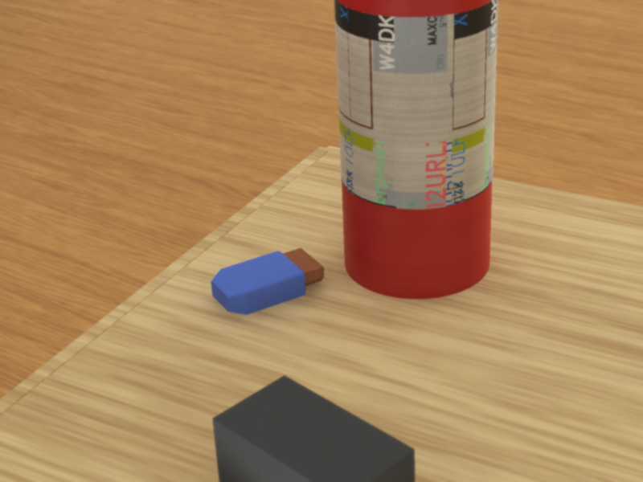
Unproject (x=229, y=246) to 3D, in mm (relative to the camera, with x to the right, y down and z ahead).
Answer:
(-39, 2, 517)

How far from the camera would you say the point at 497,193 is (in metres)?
0.550

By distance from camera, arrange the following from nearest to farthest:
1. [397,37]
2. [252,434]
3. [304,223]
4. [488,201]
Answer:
[252,434]
[397,37]
[488,201]
[304,223]

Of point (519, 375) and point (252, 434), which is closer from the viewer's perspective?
point (252, 434)

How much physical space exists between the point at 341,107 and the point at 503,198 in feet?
0.395

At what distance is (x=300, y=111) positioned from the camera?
3494mm

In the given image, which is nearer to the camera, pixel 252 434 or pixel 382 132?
pixel 252 434

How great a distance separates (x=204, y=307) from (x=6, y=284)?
2.319 m

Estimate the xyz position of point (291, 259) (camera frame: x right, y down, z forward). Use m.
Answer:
(-0.012, 0.008, 0.485)

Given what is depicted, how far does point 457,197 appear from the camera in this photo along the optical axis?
455mm

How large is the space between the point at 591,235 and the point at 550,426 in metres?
0.134

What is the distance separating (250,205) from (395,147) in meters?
0.123

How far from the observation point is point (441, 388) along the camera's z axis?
421mm

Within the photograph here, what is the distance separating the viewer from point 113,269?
8.979ft

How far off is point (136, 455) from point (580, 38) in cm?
371.1

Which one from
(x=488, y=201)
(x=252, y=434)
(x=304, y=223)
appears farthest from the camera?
(x=304, y=223)

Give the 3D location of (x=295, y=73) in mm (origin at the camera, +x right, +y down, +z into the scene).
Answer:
(-81, -523, 3758)

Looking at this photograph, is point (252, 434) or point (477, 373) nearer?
point (252, 434)

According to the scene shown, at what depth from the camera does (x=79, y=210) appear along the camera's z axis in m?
2.999

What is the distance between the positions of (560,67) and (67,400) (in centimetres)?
344.0

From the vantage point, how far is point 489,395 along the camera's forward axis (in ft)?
1.367

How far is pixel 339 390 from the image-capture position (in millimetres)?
423

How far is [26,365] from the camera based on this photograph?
2414 mm
